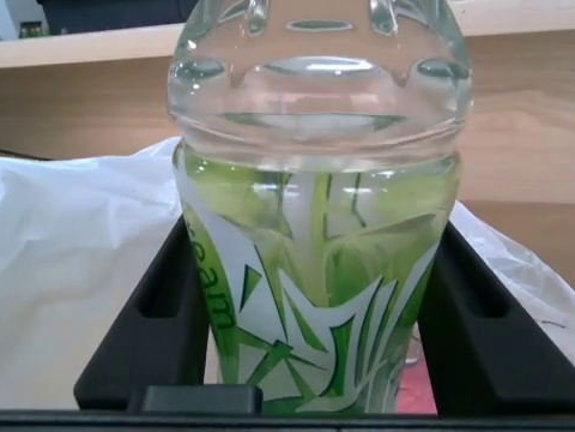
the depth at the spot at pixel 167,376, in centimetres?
I'd estimate 6.8 centimetres.
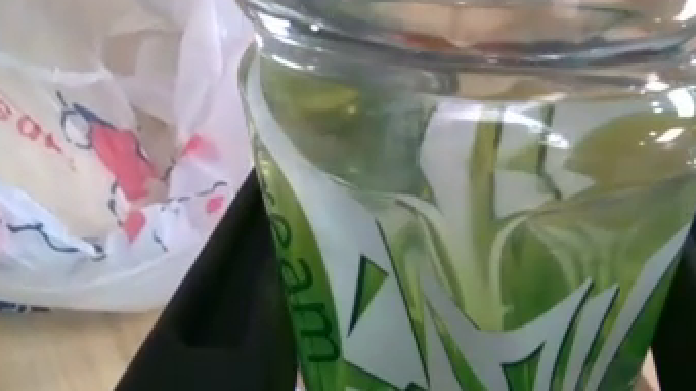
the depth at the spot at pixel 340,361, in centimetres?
I'd estimate 8.9 centimetres.
